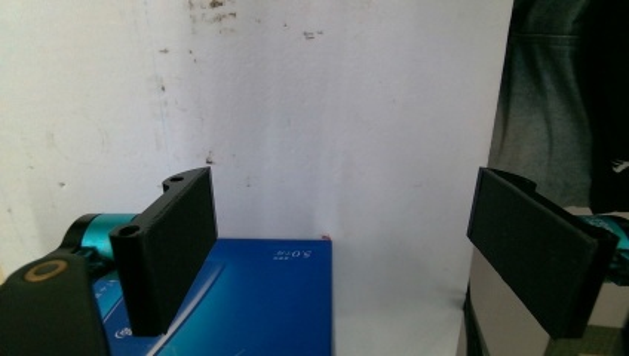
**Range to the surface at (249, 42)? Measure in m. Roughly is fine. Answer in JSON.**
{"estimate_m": 0.27}

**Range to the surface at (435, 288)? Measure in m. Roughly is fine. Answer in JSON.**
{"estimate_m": 0.34}

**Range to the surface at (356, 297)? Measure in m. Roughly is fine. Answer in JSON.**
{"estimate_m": 0.35}

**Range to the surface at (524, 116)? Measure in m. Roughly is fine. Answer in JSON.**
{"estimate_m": 0.40}

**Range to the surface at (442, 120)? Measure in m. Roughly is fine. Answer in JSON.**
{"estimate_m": 0.29}

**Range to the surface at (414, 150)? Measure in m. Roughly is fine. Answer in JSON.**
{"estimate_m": 0.30}

